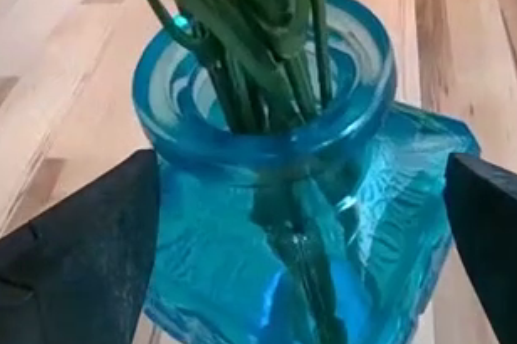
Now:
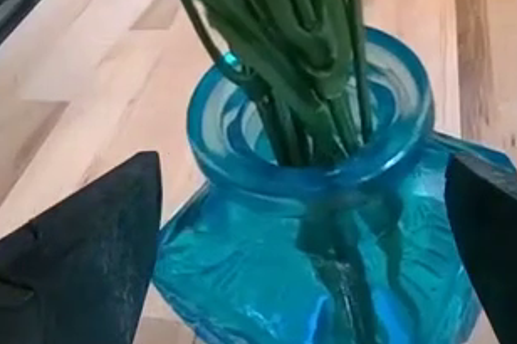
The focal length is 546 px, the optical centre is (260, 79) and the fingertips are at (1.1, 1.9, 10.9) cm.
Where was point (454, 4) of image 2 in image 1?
out of view
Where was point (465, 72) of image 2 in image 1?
[424, 44]
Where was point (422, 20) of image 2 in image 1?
out of view
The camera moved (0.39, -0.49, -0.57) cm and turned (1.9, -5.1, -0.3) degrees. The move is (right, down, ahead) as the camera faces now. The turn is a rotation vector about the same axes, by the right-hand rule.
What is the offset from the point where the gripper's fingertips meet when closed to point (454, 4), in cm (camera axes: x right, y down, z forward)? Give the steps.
Match in image 1: out of view, so can't triangulate
Depth by eye ~ 32.2 cm
Right of the camera = (x - centre x) * depth / focal length = (454 - 260) * 32.2 / 546 = 11.4 cm
Down from the camera = (y - centre y) * depth / focal length = (4 - 79) * 32.2 / 546 = -4.4 cm
Offset = (right, down, depth) - fingertips = (11.4, -4.4, 32.2) - (1.1, 1.9, 10.9) = (10.3, -6.3, 21.3) cm
Would the fingertips close on that exact spot? no
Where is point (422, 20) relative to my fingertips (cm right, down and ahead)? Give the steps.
Match in image 1: out of view, so can't triangulate
Depth by eye ~ 31.5 cm
Right of the camera = (x - centre x) * depth / focal length = (422 - 260) * 31.5 / 546 = 9.3 cm
Down from the camera = (y - centre y) * depth / focal length = (20 - 79) * 31.5 / 546 = -3.4 cm
Offset = (right, down, depth) - fingertips = (9.3, -3.4, 31.5) - (1.1, 1.9, 10.9) = (8.2, -5.3, 20.6) cm
Would the fingertips close on that exact spot? no
